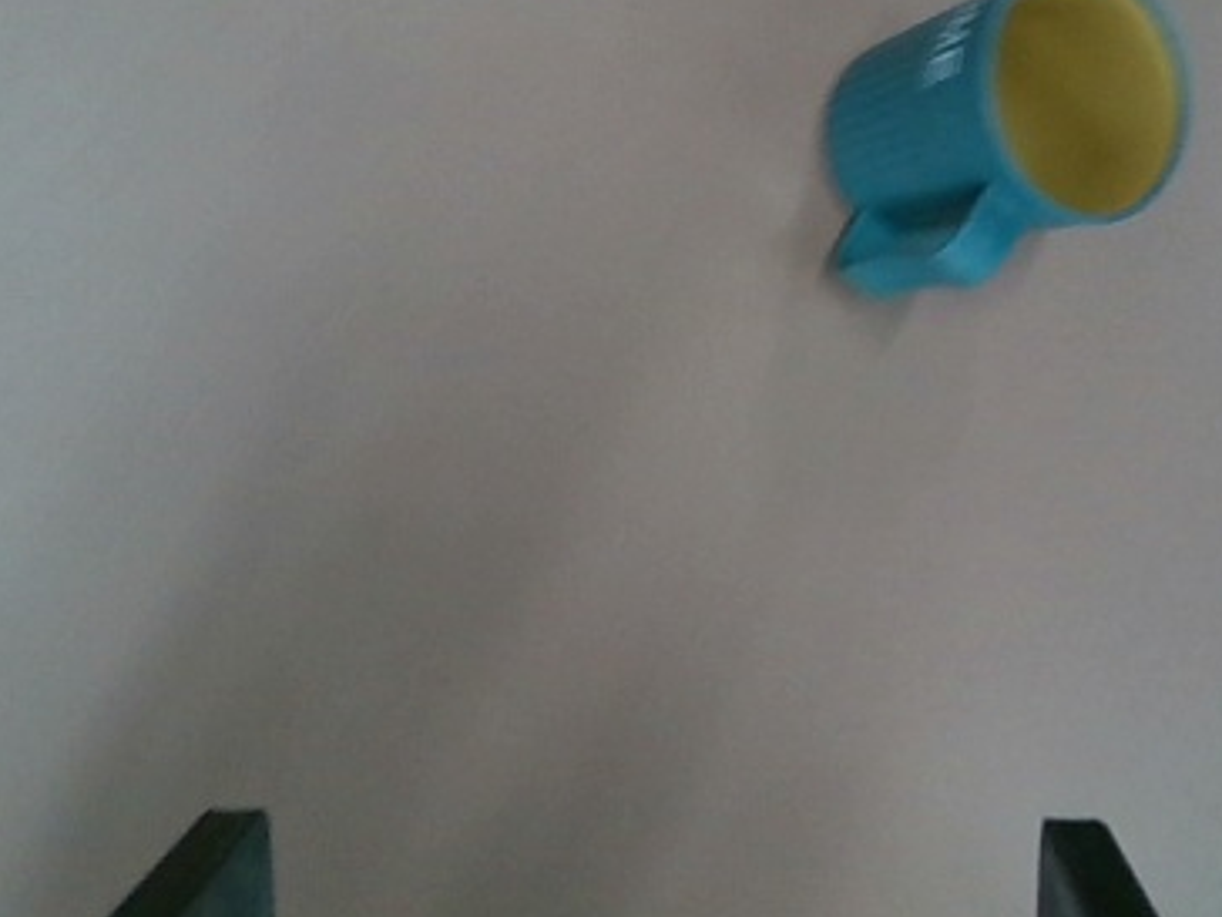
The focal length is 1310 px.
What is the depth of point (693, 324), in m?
0.427
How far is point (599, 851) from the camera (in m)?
0.403
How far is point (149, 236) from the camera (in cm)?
35.0
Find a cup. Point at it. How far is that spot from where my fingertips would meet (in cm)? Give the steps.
Where the fingertips would meet: at (660, 839), depth ≈ 16.4 cm
Cup: at (945, 172), depth ≈ 39.6 cm
Forward = object depth − fingertip depth = 39.6 − 16.4 = 23.2 cm
Right of the fingertips ≈ 7.2 cm
Down from the fingertips ≈ -11.5 cm
Straight-line distance = √(forward² + right² + down²) = √(23.2² + 7.2² + (-11.5)²) = 26.9 cm
